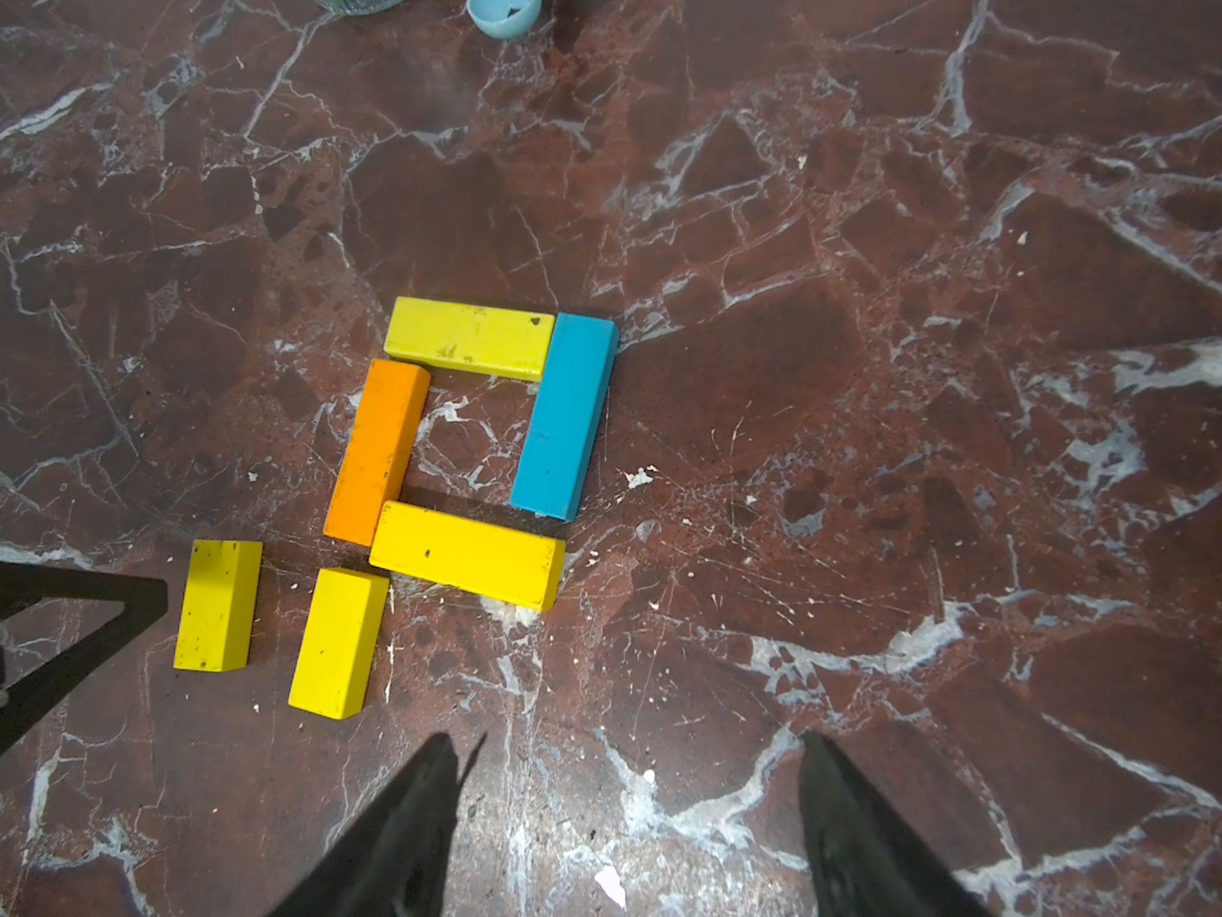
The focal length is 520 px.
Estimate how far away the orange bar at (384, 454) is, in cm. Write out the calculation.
Physical size ~ 3.2 cm
Opposite edges: (348, 444), (408, 461)
Size in the image = sqrt((408 - 348)**2 + (461 - 444)**2) = 62 px
Distance from the camera = focal length * physical size / size in the image = 520 * 3.2 / 62 = 26.8 cm
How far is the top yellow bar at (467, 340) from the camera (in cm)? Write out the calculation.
Physical size ~ 3.2 cm
Opposite edges: (463, 371), (473, 306)
Size in the image = sqrt((473 - 463)**2 + (371 - 306)**2) = 66 px
Distance from the camera = focal length * physical size / size in the image = 520 * 3.2 / 66 = 25.2 cm
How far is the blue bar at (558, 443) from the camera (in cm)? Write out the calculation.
Physical size ~ 9.0 cm
Opposite edges: (541, 514), (590, 318)
Size in the image = sqrt((590 - 541)**2 + (514 - 318)**2) = 202 px
Distance from the camera = focal length * physical size / size in the image = 520 * 9.0 / 202 = 23.2 cm
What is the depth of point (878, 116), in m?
0.251
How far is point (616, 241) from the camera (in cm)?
26.8
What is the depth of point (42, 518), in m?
0.315
